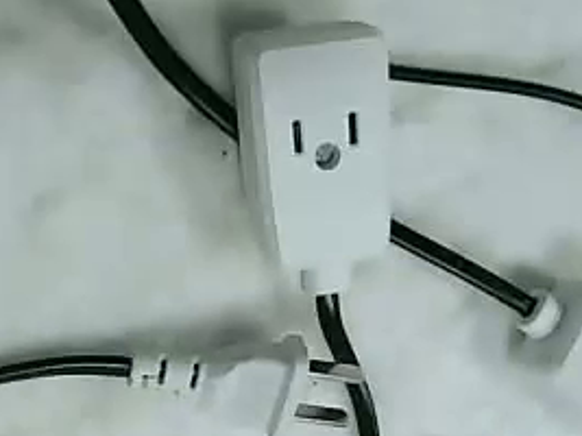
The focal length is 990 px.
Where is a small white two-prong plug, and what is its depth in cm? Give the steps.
Pixel: (249, 386)
Opposite edges: (242, 348), (254, 430)
Span in the image = √((254 − 242)² + (430 − 348)²) = 83 px
True span ≈ 1.9 cm
Depth = focal length × true span ÷ span in the image = 990 × 1.9 ÷ 83 = 22.7 cm
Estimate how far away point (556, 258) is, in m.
0.262
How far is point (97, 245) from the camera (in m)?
0.213
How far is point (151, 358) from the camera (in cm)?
22.1
